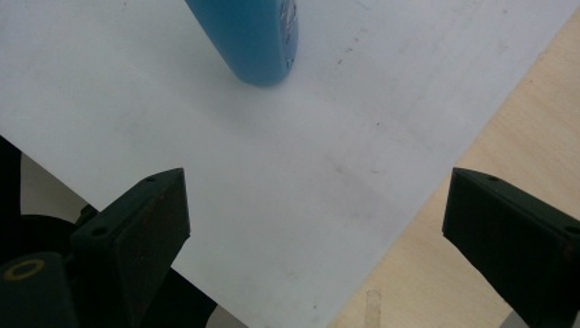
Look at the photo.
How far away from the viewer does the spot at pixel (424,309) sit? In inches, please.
about 9.7 in
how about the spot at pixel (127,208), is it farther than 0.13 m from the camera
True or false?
false
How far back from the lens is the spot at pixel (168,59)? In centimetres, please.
about 23.0 cm
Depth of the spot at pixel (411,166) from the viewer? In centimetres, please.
about 22.5 cm
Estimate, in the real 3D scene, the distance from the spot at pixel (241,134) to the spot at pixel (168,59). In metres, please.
about 0.082 m
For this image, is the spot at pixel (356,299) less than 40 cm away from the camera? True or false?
true
